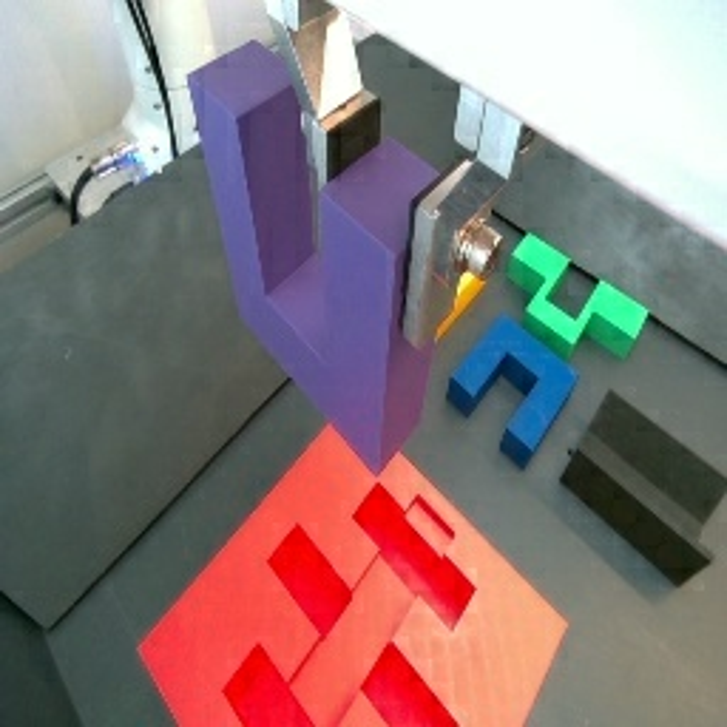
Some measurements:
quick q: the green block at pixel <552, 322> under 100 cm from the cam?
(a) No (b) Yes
(b) Yes
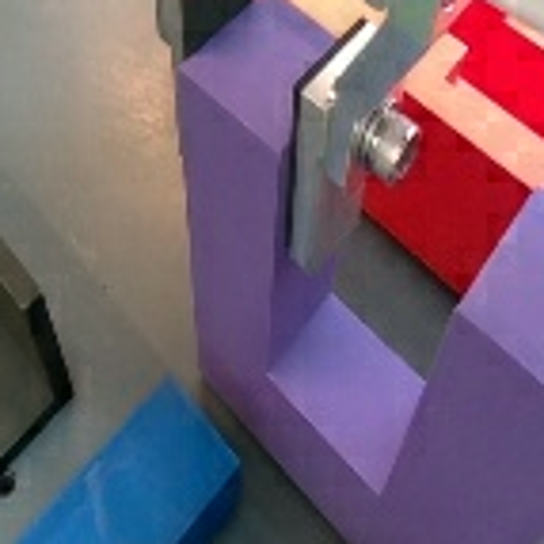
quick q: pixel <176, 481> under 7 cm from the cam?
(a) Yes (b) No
(b) No
